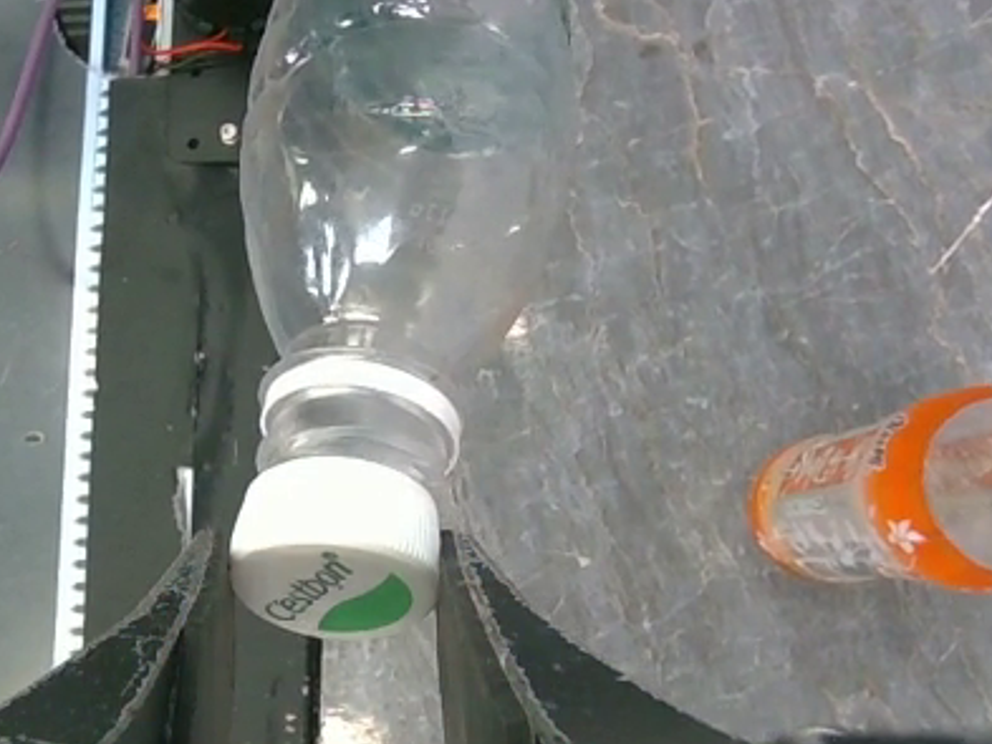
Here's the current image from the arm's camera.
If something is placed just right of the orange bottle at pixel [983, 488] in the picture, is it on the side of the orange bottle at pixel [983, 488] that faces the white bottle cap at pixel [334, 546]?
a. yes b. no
b

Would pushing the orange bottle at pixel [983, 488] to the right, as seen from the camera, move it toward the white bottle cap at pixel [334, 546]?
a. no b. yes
a

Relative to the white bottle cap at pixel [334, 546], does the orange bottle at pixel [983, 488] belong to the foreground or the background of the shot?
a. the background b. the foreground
a

